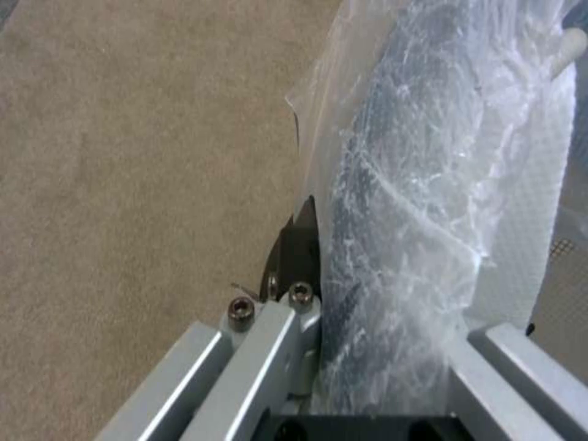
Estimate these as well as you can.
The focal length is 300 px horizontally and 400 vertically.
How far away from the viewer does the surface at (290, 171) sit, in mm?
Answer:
494
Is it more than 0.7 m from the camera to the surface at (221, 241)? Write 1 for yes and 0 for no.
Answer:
0
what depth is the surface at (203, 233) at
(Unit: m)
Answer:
0.433
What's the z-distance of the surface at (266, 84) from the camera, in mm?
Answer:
546
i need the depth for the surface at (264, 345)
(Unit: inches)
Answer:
3.1
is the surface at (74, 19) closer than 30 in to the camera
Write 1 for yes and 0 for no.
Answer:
1
